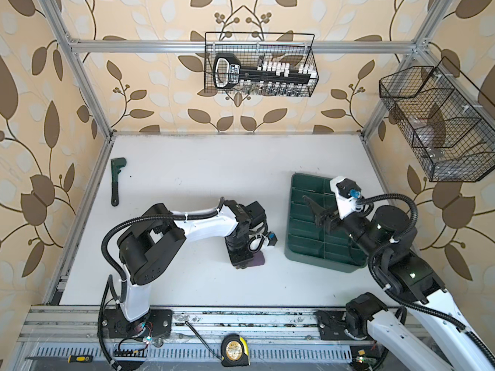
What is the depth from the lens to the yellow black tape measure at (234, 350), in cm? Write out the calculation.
Edges: (220, 350), (248, 349)
True span ≈ 7.1 cm
Span in the image = sqrt((248 - 220)^2 + (350 - 349)^2) = 28 px
Focal length ≈ 270 px
Depth = focal length * true span / span in the image = 270 * 7.1 / 28 = 68.5 cm
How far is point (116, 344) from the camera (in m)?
0.724
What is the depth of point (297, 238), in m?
0.840
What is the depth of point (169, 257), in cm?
48.9
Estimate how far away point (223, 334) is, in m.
0.740
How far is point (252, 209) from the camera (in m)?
0.739
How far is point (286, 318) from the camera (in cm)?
76.5
